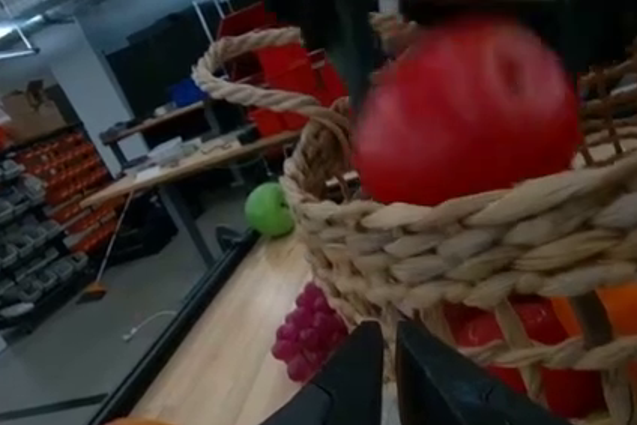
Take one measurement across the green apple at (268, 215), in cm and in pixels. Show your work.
Real size ≈ 7.7 cm
Edge pixels: (258, 189), (276, 236)
Size in pixels = √((276 − 258)² + (236 − 189)²) = 50 px
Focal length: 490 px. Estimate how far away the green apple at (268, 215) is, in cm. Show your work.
Depth = focal length × real size ÷ size in pixels = 490 × 7.7 ÷ 50 = 75.5 cm
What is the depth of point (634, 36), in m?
0.237
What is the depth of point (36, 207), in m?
4.105
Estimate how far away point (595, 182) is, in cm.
10.8
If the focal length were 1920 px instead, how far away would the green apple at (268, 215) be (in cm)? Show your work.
Depth = focal length × real size ÷ size in pixels = 1920 × 7.7 ÷ 50 = 295.7 cm
